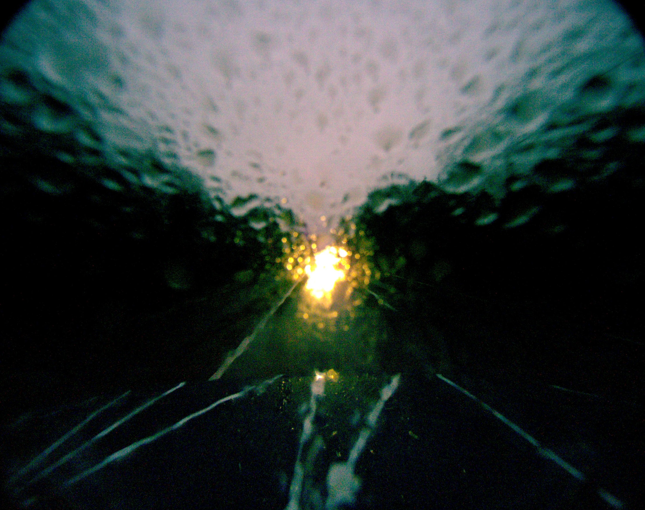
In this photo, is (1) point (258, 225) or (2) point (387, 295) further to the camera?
(1) point (258, 225)

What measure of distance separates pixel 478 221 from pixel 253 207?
1083 inches

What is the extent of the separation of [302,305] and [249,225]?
21467 mm

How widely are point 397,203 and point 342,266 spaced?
611 inches

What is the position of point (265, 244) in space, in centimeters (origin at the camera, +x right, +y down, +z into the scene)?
(-892, -161, 3618)

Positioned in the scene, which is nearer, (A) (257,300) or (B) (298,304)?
(B) (298,304)

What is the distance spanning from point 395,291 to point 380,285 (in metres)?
2.07

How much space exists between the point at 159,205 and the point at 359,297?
12069mm

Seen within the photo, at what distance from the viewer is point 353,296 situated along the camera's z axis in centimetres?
931

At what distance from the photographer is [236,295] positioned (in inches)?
431

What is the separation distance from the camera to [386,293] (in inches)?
389

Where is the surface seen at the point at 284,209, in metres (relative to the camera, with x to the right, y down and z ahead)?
(-8.84, -10.74, 54.40)

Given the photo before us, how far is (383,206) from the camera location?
148 feet

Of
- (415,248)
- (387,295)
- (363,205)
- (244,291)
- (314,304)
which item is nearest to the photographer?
(314,304)

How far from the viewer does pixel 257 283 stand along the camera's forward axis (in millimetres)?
16171

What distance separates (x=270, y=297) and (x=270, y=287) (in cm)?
338

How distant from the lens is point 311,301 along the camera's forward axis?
832 cm

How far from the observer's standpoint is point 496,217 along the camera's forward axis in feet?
57.6

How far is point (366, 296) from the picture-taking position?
912 cm

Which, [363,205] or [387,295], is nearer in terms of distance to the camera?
[387,295]

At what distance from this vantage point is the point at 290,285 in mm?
13871

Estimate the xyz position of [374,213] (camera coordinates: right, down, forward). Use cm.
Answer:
(1194, -955, 5310)

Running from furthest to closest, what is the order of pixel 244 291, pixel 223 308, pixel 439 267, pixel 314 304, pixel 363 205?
pixel 363 205 → pixel 439 267 → pixel 244 291 → pixel 223 308 → pixel 314 304
